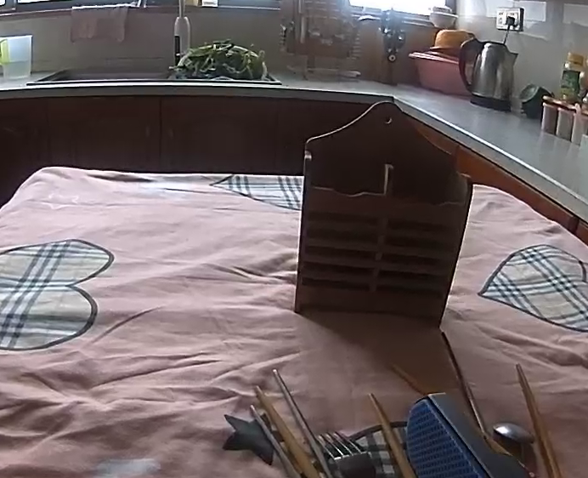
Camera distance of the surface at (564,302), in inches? Looks like 20.8 in.
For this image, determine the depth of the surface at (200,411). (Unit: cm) I'd estimate 32.9 cm.
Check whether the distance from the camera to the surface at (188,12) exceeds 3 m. no
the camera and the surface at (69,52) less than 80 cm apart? no
